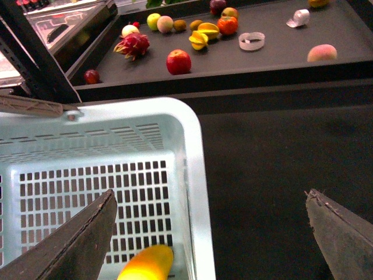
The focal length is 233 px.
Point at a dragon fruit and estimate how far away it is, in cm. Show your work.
Location: (133, 44)
Endpoints: (121, 39), (146, 51)
Apparent span = sqrt((146 - 121)^2 + (51 - 39)^2) = 28 px
Real span: about 11.9 cm
Depth = focal length * real span / apparent span = 233 * 11.9 / 28 = 99.0 cm
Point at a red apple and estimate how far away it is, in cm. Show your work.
Location: (179, 61)
Endpoints: (166, 62), (191, 62)
Apparent span = 191 - 166 = 25 px
Real span: about 9.5 cm
Depth = focal length * real span / apparent span = 233 * 9.5 / 25 = 88.5 cm
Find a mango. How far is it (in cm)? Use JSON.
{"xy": [146, 264], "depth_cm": 32.5}
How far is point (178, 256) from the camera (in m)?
0.39
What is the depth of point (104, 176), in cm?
42.0
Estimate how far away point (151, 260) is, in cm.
33.7
